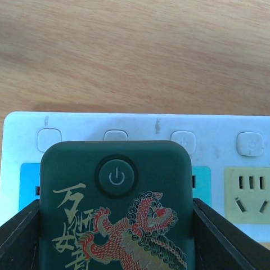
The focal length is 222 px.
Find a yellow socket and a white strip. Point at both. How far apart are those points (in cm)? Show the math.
Yellow socket: pixel (251, 193), depth: about 13.3 cm
White strip: pixel (21, 129), depth: about 13.9 cm
Gap across the image: about 14.7 cm
Depth gap = 13.9 - 13.3 = 0.6 cm
Total distance = sqrt(gap across the image^2 + depth gap^2) = sqrt(14.7^2 + 0.6^2) = 14.7 cm
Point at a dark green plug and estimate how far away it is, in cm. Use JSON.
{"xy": [116, 197], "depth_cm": 7.7}
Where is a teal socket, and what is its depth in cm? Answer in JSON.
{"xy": [202, 183], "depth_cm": 13.4}
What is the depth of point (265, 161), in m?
0.135
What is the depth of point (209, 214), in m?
0.076
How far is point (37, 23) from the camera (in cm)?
17.8
